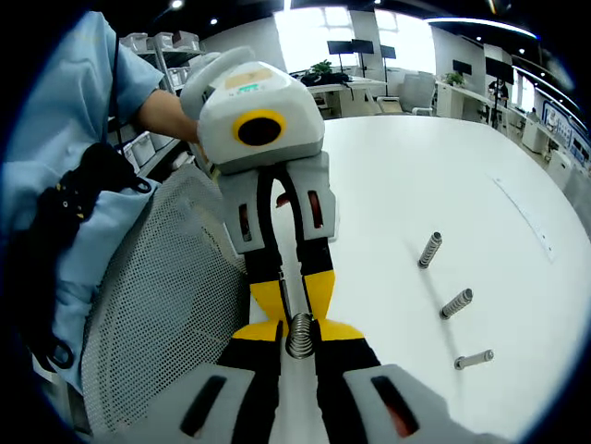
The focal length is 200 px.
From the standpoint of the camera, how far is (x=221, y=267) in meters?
0.28

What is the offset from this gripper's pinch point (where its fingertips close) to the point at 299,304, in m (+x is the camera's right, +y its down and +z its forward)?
(-0.004, 0.031, 0.098)

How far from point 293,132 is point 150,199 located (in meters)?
0.21

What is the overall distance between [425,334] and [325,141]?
515 millimetres

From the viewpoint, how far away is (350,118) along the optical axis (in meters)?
0.64

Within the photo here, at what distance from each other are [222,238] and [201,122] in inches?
9.74

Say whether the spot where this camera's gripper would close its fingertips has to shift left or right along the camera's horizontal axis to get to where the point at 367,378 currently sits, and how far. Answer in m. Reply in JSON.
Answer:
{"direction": "right", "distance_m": 0.019}

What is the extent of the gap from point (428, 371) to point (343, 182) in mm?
345

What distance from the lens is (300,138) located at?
10.7cm

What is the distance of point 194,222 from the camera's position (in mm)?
262

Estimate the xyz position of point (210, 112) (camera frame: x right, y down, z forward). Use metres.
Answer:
(-0.044, -0.058, 0.077)

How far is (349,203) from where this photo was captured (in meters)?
0.33

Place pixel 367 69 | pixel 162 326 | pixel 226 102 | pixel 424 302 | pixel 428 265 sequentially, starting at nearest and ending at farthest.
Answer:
pixel 226 102
pixel 162 326
pixel 424 302
pixel 428 265
pixel 367 69

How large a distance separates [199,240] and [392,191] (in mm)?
340

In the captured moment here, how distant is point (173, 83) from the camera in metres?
1.32

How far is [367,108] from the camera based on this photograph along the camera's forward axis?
7.064 feet

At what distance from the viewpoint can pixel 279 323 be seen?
0.342 ft

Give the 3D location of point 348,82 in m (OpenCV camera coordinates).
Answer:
(0.516, -1.528, 1.577)

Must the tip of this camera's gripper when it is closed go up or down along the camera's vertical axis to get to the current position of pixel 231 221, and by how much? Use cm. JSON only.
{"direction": "up", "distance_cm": 6.7}

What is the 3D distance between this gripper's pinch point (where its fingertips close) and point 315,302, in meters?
0.01

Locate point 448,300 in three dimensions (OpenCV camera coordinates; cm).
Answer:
(18.7, 9.0, 17.9)

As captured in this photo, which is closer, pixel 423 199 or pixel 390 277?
pixel 390 277

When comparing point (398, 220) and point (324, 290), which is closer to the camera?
point (324, 290)

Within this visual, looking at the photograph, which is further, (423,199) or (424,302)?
(423,199)

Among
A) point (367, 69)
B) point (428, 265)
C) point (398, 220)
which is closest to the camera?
point (428, 265)

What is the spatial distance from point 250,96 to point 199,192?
0.779 ft

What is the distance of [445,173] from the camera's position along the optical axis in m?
0.34
